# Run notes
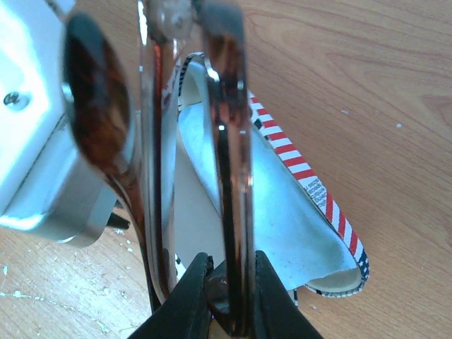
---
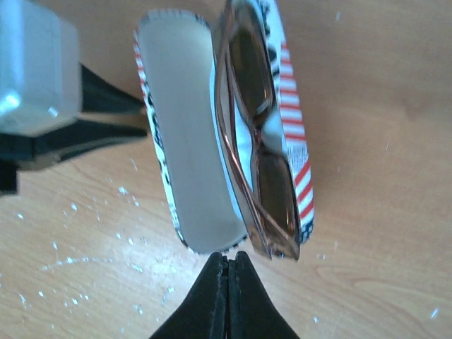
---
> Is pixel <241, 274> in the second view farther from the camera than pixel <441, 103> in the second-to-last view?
no
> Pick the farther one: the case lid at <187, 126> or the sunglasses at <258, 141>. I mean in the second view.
the case lid
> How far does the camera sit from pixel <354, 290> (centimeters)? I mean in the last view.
approx. 19.1 cm
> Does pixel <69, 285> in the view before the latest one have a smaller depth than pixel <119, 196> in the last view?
yes
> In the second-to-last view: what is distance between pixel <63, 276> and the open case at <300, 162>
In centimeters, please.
approx. 18.9 cm
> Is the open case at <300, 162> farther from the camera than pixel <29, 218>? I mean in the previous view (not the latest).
yes
